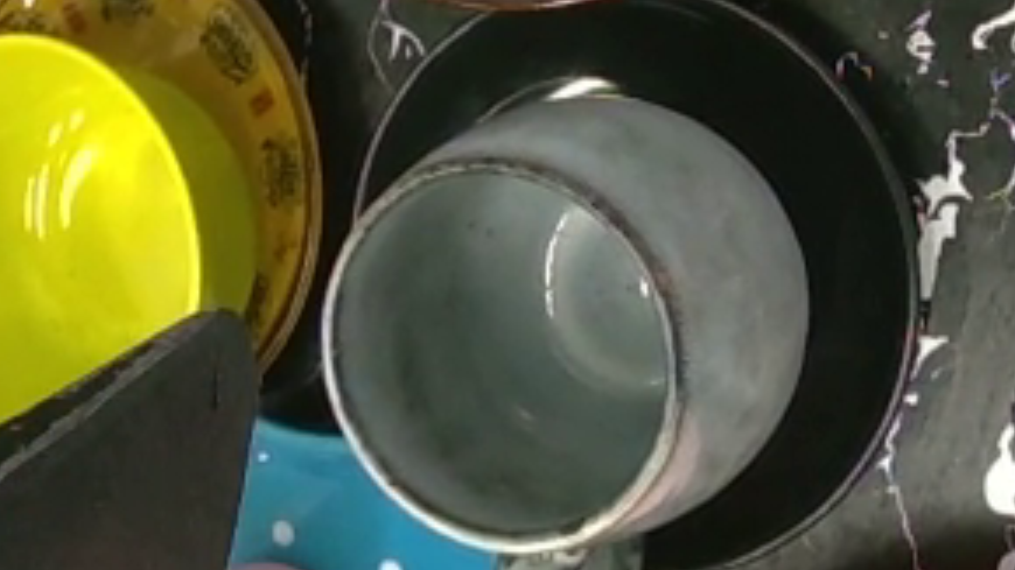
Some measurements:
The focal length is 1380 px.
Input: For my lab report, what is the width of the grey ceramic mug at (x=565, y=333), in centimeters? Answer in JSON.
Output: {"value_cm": 9.1}
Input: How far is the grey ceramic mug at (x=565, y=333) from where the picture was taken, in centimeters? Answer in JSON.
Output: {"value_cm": 35.8}
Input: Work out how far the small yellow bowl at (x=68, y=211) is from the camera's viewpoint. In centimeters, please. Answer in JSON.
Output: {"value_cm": 40.5}
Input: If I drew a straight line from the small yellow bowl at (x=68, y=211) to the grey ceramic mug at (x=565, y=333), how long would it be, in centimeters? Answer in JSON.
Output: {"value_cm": 16.0}
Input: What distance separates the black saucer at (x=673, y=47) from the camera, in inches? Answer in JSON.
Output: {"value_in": 12.8}
